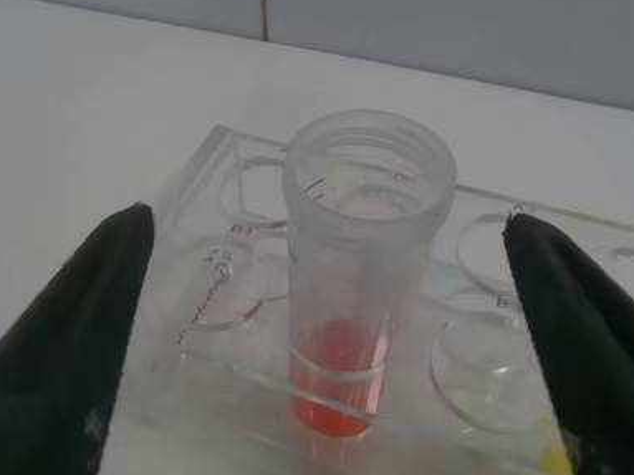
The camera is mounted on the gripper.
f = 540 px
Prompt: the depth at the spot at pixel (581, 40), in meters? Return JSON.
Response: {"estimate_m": 0.301}

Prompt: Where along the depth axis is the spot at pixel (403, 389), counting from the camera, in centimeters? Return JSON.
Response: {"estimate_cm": 19.0}

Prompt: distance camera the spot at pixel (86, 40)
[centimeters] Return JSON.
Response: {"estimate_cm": 35.8}

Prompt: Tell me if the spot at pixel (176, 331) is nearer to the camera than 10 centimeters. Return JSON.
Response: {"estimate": false}

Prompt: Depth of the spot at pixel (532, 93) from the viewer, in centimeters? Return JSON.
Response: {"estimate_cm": 32.7}

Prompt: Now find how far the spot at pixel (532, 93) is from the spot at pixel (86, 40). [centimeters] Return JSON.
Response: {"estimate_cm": 28.9}

